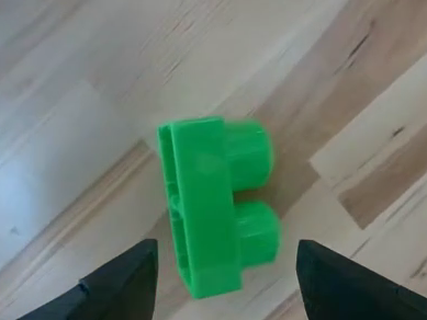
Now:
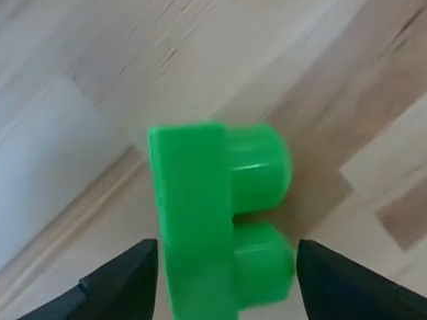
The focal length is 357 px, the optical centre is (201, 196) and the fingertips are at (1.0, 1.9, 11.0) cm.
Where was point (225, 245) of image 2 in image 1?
[228, 218]
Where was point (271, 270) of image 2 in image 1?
[267, 237]
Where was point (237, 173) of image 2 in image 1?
[234, 158]
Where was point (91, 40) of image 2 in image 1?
[111, 53]
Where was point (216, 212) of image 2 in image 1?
[220, 190]
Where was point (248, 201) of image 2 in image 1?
[245, 180]
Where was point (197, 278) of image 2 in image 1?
[206, 246]
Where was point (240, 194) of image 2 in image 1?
[238, 175]
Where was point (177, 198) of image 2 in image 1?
[190, 180]
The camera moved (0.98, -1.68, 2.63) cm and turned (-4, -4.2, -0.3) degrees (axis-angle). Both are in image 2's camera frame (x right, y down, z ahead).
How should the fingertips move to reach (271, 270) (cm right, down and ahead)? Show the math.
In image 1: (267, 237)
Lens distortion: small
With the camera's turn undone = (267, 237) rotated by (4, 4.2, 0.3) degrees = (294, 213)
Parallax in y = 213 - 270 = -57 px
Pixels from centre = 213 - 196 = 17 px
Depth = (focal length * move down - pixels from centre * move ahead) / parallax = (357 * (-1.68) - 17 * 2.63) / (-57) = (-599.76 - 44.71) / (-57) = -644.47 / (-57) = 11.3 cm
Right of the camera = (x - centre x) * depth / focal length = (271 - 201) * 11.3 / 357 = 2.2 cm
Down from the camera = (y - centre y) * depth / focal length = (270 - 196) * 11.3 / 357 = 2.3 cm
Offset = (right, down, depth) - fingertips = (2.2, 2.3, 11.3) - (1.0, 1.9, 11.0) = (1.2, 0.4, 0.3) cm
Would the fingertips close on that exact spot? yes
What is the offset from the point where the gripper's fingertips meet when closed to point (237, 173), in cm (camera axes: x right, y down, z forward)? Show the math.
In image 1: (234, 158)
Lens distortion: small
With the camera's turn undone = (234, 158) rotated by (4, 4.2, 0.3) degrees = (261, 132)
Parallax in y = 132 - 173 = -41 px
Pixels from centre = 132 - 196 = -64 px
Depth = (focal length * move down - pixels from centre * move ahead) / parallax = (357 * (-1.68) - (-64) * 2.63) / (-41) = (-599.76 - (-168.32)) / (-41) = -431.44 / (-41) = 10.5 cm
Right of the camera = (x - centre x) * depth / focal length = (237 - 201) * 10.5 / 357 = 1.1 cm
Down from the camera = (y - centre y) * depth / focal length = (173 - 196) * 10.5 / 357 = -0.7 cm
Offset = (right, down, depth) - fingertips = (1.1, -0.7, 10.5) - (1.0, 1.9, 11.0) = (0.1, -2.6, -0.5) cm
Would the fingertips close on that exact spot? no
